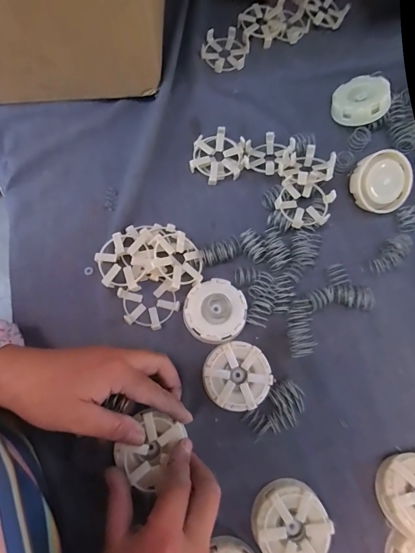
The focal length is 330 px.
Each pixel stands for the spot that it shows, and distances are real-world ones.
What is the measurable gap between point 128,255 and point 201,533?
0.251 m

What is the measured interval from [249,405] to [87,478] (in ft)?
0.523

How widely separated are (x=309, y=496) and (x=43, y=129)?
0.490 m

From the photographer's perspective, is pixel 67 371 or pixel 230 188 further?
pixel 230 188

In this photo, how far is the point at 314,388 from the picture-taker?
0.338 metres

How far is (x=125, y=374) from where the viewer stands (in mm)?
276

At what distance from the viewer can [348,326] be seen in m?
0.357

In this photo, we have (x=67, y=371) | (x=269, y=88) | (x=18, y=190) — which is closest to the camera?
(x=67, y=371)

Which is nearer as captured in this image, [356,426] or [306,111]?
[356,426]

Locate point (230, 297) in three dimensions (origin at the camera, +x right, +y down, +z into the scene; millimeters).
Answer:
(24, 22, 339)

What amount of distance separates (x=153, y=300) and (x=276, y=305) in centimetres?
13.1

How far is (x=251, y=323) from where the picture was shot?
0.350m

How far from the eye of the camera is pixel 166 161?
1.299 feet

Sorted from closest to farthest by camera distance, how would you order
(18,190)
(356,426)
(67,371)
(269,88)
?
(67,371) < (356,426) < (18,190) < (269,88)

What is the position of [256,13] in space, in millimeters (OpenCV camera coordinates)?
(66, -360, 448)

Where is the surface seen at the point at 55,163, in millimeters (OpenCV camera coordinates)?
(-183, -135, 394)

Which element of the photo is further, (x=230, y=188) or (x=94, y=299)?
(x=230, y=188)

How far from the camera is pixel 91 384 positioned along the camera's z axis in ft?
0.850

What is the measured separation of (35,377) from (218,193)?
0.273m

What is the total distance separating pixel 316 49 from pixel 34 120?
0.386 m

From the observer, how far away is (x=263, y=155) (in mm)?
406

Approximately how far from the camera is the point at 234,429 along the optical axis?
1.055ft

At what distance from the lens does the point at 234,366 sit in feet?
1.043
